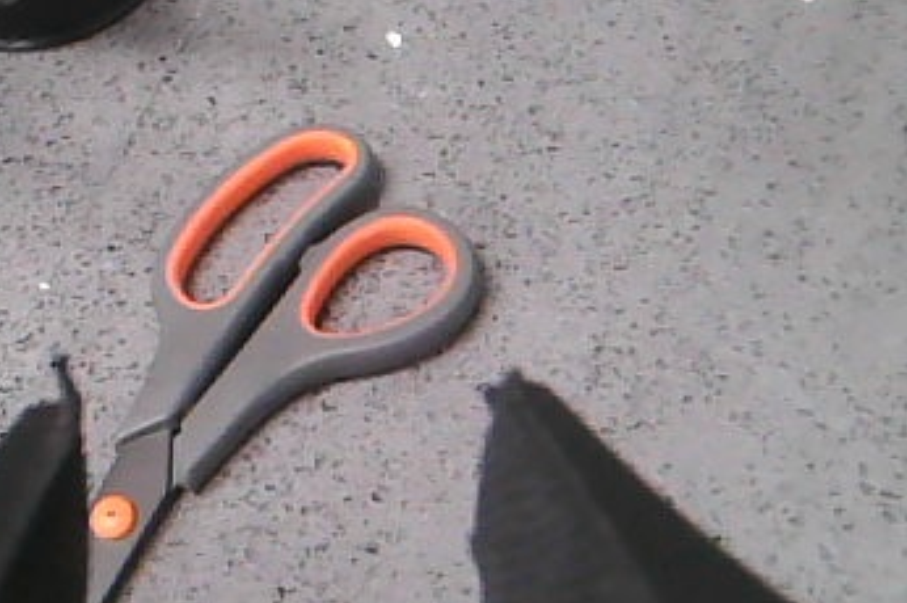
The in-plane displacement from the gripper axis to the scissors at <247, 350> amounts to 0.8 cm to the left and 8.7 cm down.
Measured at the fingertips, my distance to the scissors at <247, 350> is 19.6 cm.
